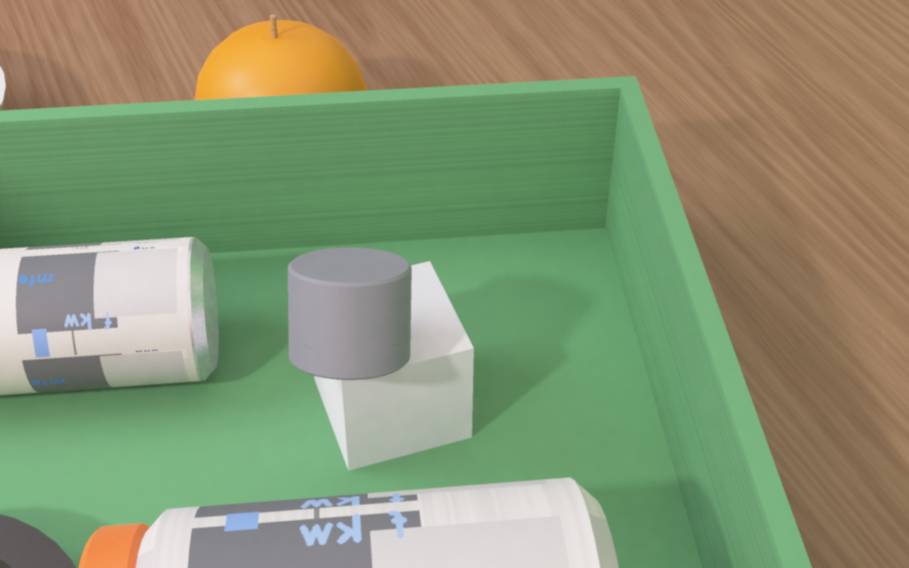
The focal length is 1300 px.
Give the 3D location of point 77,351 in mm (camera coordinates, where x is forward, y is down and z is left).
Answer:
(452, 23, 132)

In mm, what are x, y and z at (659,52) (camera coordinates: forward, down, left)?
(658, -117, -104)

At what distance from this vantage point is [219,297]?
0.522 meters

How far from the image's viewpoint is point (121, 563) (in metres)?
0.334

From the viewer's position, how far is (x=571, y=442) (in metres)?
0.467

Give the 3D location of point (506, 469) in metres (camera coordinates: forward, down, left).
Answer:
(0.458, 0.066, -0.018)

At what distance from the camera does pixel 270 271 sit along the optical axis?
0.533 metres

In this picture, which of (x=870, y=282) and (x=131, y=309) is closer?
(x=131, y=309)

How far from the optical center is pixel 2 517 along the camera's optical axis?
0.412m

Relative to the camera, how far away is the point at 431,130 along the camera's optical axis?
0.509 meters

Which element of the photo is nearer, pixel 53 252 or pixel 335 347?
pixel 335 347

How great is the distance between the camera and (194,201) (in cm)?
52.1

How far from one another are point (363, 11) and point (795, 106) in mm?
229

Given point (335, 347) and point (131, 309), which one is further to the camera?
point (131, 309)

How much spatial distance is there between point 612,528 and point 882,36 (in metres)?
0.355

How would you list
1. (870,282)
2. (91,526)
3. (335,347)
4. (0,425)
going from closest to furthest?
(335,347), (91,526), (0,425), (870,282)

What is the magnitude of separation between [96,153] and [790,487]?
28.7cm

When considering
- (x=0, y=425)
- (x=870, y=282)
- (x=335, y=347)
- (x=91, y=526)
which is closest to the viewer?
(x=335, y=347)

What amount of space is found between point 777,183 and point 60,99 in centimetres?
34.1

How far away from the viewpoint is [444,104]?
1.644 ft

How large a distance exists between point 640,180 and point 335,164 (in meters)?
0.122

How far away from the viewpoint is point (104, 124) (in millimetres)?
492

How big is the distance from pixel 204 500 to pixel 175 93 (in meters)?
0.253
